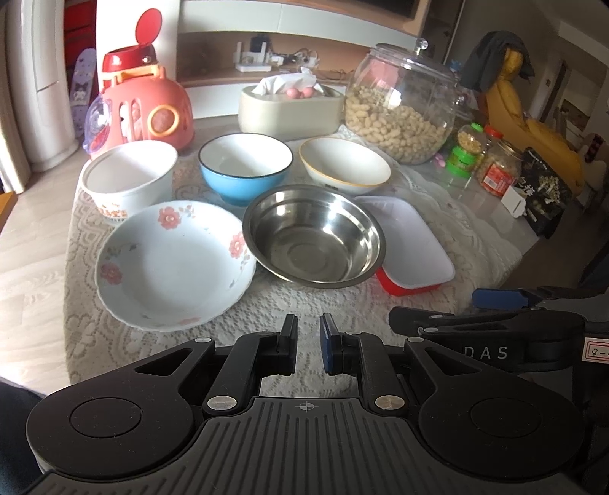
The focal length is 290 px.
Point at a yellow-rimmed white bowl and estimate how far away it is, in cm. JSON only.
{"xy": [344, 163], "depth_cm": 49.9}
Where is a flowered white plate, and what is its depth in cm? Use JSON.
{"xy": [172, 262], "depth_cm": 32.0}
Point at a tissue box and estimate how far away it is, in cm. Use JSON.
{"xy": [289, 110], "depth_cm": 52.2}
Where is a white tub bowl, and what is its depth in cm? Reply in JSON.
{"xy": [128, 180], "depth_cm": 37.4}
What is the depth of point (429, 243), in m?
0.405
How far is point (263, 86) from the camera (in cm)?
51.4
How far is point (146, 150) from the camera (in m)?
0.373
